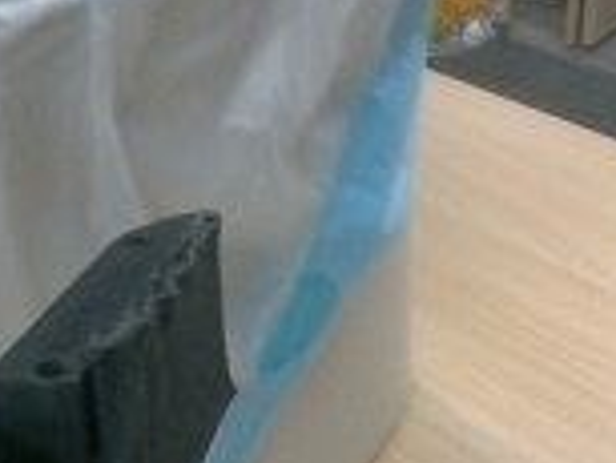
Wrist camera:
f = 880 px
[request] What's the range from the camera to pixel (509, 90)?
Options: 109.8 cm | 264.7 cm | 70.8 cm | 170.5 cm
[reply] 170.5 cm
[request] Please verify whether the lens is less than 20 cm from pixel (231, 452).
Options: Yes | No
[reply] No
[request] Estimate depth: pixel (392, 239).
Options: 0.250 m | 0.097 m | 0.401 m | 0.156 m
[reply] 0.250 m
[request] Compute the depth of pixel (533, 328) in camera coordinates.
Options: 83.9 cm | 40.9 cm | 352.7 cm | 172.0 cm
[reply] 40.9 cm
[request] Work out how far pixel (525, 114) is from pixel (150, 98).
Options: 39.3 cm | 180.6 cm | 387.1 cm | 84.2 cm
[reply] 39.3 cm
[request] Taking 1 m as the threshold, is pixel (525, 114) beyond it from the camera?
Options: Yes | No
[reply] No
